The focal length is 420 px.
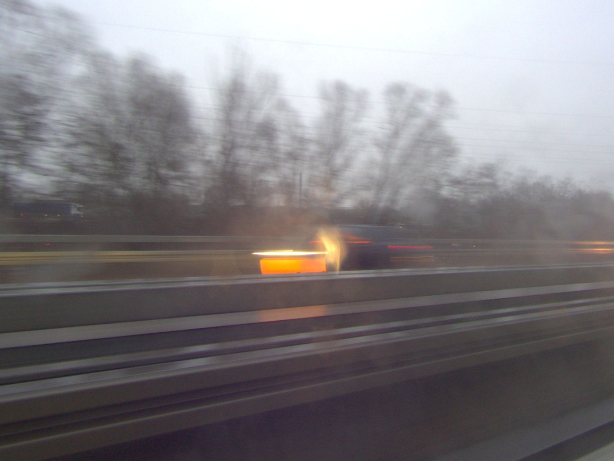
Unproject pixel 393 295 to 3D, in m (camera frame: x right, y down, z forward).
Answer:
(0.68, 0.49, 3.41)

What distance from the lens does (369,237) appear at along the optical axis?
1114cm

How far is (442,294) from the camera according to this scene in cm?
390

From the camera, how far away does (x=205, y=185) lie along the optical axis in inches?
748

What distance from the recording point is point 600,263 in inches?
208

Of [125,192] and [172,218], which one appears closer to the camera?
[172,218]

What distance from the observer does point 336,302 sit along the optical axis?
311 cm

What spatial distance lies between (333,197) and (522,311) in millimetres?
21730

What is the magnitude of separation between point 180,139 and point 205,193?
2620 millimetres

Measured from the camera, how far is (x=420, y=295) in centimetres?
375

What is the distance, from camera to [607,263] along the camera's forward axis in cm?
525

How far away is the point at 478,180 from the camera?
26296 mm

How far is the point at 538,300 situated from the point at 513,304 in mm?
260

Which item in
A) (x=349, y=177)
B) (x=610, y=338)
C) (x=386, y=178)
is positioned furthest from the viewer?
(x=386, y=178)

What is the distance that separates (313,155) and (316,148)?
44.4 inches

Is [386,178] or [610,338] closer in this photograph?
[610,338]

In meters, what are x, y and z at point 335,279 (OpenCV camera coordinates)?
(0.20, 0.34, 3.06)

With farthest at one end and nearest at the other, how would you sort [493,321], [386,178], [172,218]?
1. [386,178]
2. [172,218]
3. [493,321]

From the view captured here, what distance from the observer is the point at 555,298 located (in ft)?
16.8

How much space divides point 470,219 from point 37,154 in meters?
24.3

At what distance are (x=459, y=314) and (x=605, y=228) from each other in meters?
39.2

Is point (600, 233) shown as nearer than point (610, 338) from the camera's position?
No

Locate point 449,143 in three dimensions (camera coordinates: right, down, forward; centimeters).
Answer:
(1193, -696, 3606)
